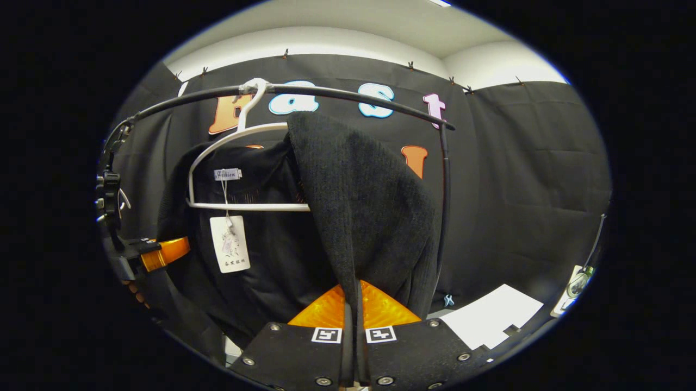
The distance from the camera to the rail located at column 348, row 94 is 229 mm.
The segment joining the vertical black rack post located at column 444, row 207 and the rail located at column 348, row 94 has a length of 360 mm.
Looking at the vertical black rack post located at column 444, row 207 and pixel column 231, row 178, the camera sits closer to pixel column 231, row 178.
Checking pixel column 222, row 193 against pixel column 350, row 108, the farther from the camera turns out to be pixel column 350, row 108.
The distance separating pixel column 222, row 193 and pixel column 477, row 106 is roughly 1654 mm.
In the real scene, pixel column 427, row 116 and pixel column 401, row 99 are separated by 685 mm, point to point.
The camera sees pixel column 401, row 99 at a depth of 819 mm.
